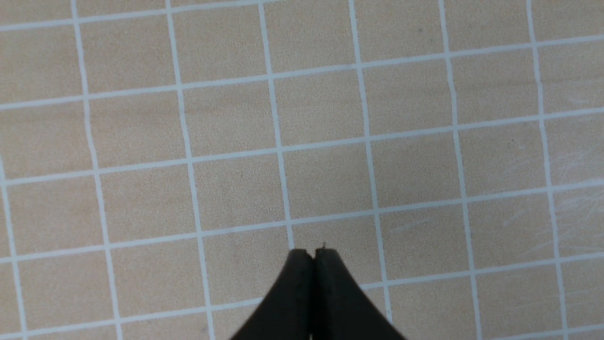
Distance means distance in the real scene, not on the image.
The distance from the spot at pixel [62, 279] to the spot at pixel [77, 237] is 2.3 cm.
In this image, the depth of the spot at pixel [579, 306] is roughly 23.4 cm.
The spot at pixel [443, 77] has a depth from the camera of 22.8 cm.
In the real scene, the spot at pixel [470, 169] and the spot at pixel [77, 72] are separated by 21.2 cm, point to point.
